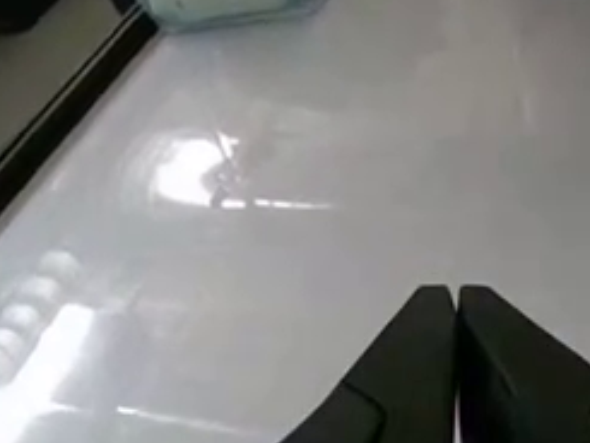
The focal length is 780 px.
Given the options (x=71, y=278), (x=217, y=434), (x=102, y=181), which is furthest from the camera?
(x=102, y=181)

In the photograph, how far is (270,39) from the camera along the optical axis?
532mm

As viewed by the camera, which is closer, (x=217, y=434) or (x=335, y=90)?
(x=217, y=434)

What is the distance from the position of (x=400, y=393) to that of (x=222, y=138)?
1.336ft

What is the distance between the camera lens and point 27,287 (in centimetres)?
44.7

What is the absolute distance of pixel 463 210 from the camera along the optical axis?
0.344m

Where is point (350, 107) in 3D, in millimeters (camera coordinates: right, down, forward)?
(32, -65, 437)

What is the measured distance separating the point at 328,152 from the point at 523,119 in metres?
0.105

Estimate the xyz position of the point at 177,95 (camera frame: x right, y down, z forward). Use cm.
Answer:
(-7.7, -8.5, 53.4)

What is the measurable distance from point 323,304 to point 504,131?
0.122m

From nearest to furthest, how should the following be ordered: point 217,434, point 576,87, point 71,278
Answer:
point 217,434 → point 576,87 → point 71,278

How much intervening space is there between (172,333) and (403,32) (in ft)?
0.753

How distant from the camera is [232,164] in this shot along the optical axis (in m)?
0.447

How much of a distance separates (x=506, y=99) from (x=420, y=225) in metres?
0.088

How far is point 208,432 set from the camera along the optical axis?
1.048ft

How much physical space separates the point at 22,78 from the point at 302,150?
3.023 meters

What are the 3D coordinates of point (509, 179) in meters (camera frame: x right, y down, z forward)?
(0.097, -0.019, 0.345)

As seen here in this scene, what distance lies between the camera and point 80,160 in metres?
0.527

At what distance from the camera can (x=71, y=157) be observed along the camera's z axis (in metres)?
0.531

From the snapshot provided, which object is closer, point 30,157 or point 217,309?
point 217,309

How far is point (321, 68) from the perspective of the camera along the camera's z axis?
479mm

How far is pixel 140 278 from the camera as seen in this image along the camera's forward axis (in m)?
0.408

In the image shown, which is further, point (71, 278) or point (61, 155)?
point (61, 155)
